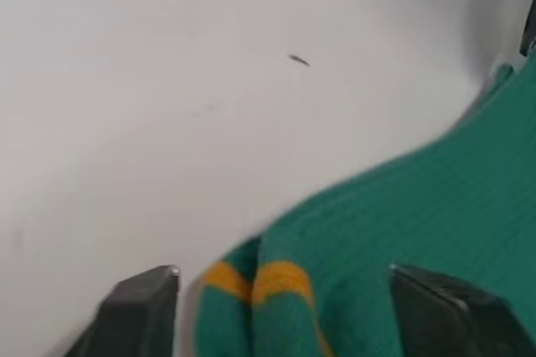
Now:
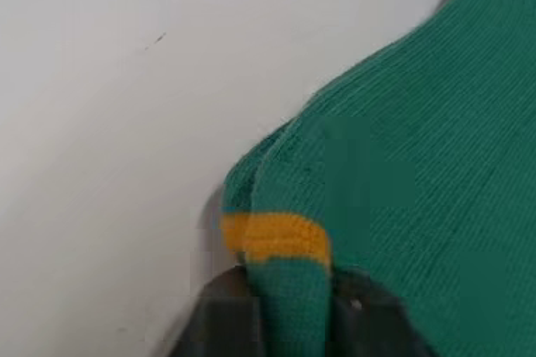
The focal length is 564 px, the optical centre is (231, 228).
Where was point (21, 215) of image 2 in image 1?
[76, 226]
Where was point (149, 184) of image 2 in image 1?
[186, 221]
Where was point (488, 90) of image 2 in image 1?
[485, 197]
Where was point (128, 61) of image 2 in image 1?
[185, 113]
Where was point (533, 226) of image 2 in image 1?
hidden
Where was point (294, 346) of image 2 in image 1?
out of view
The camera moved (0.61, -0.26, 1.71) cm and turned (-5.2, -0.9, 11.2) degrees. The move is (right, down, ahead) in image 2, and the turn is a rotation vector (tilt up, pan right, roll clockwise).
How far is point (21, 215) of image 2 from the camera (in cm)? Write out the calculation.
In image 1: (76, 226)
Lens distortion: small
Corrected for the turn = (76, 226) rotated by (5.2, 0.9, -11.2) degrees = (83, 204)
Parallax in x = 83 - 21 = 62 px
Pixels from centre = 83 - 231 = -148 px
Depth = (focal length × move right - pixels from centre × move ahead) / parallax = (564 × 0.61 - (-148) × 1.71) / 62 = (344.04 - (-253.08)) / 62 = 597.12 / 62 = 9.6 cm
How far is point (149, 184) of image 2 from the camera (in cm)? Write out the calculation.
In image 1: (186, 221)
Lens distortion: small
Corrected for the turn = (186, 221) rotated by (5.2, 0.9, -11.2) degrees = (189, 178)
Parallax in x = 189 - 149 = 40 px
Pixels from centre = 189 - 231 = -42 px
Depth = (focal length × move right - pixels from centre × move ahead) / parallax = (564 × 0.61 - (-42) × 1.71) / 40 = (344.04 - (-71.82)) / 40 = 415.86 / 40 = 10.4 cm
